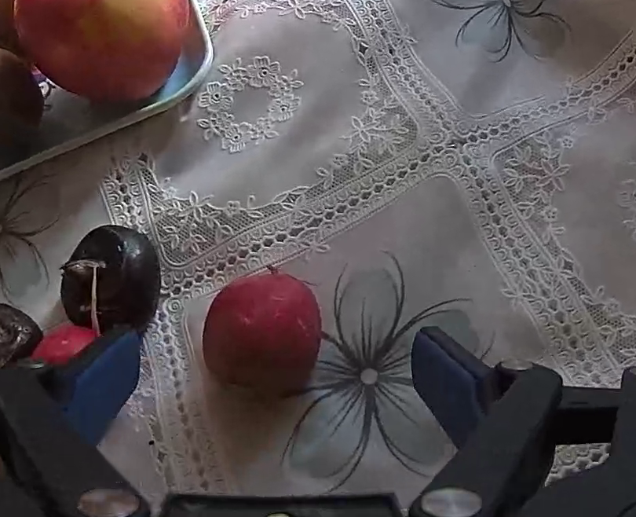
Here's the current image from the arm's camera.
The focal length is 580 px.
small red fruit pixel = (x=264, y=333)
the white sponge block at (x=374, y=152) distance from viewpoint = White sponge block not found.
